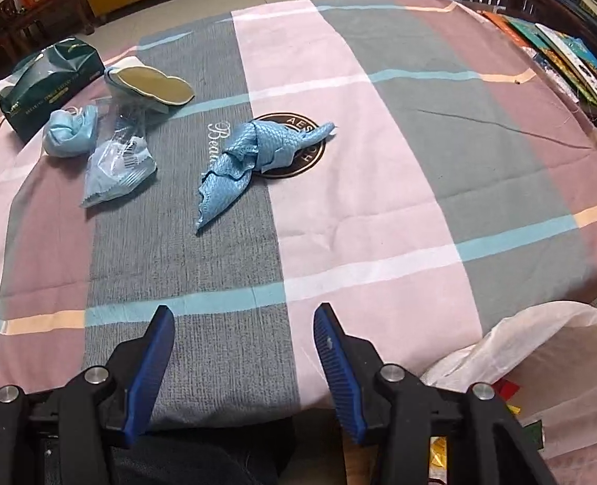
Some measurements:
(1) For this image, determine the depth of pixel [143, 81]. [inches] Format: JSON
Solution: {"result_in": 10.0}
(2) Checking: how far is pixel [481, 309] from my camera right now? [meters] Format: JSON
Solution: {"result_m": 0.199}
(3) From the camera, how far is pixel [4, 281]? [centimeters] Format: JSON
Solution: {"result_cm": 21.6}
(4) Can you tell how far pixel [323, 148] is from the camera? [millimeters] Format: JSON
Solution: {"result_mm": 267}
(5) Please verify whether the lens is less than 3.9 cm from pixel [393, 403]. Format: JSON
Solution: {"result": false}
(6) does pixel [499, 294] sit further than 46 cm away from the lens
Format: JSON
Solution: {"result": false}
